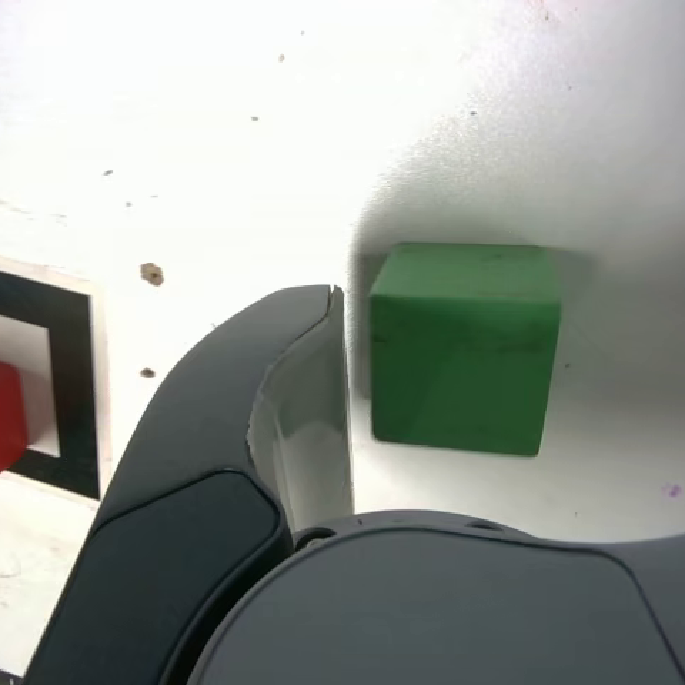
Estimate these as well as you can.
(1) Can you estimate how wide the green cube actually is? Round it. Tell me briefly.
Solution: About 4 cm, judging by the image.
